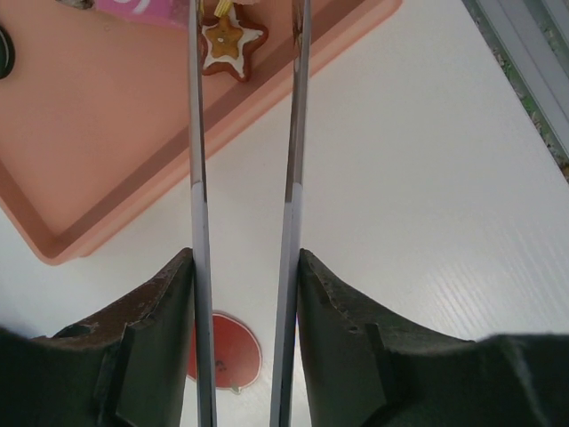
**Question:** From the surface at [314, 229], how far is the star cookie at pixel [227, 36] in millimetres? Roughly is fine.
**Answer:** 148 millimetres.

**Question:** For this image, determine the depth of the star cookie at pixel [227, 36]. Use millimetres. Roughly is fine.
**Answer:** 237 millimetres.

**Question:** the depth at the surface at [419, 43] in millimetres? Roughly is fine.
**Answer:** 250 millimetres.

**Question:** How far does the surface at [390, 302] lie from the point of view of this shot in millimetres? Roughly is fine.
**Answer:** 301 millimetres.

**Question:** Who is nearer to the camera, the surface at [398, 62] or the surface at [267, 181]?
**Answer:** The surface at [398, 62].

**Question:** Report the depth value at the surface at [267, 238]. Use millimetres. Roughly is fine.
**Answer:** 307 millimetres.

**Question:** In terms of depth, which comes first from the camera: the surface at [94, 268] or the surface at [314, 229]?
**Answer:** The surface at [314, 229].

